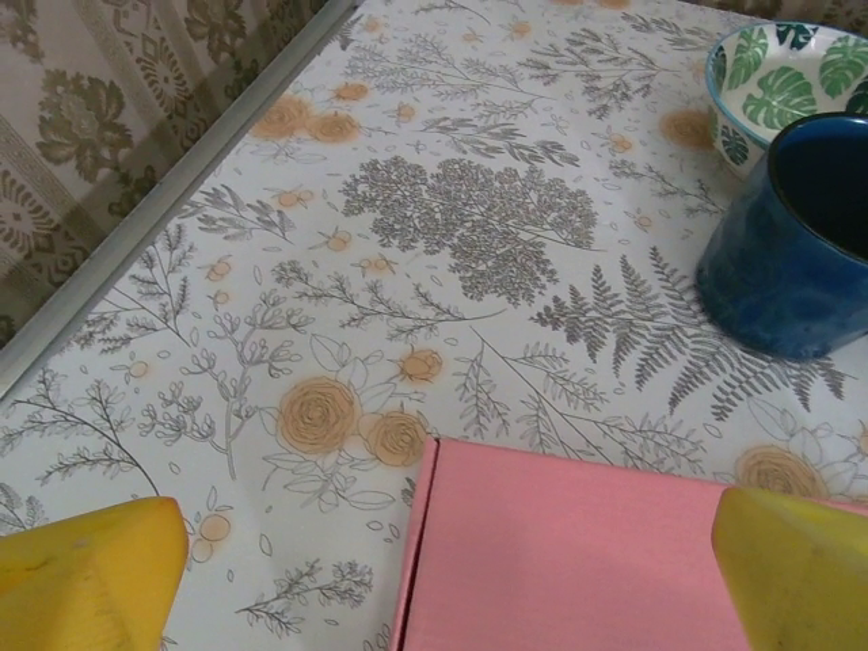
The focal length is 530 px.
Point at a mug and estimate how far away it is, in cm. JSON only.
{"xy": [794, 238], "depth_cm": 21.0}
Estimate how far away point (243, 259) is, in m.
0.305
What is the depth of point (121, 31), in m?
0.332
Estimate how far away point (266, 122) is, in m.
0.362
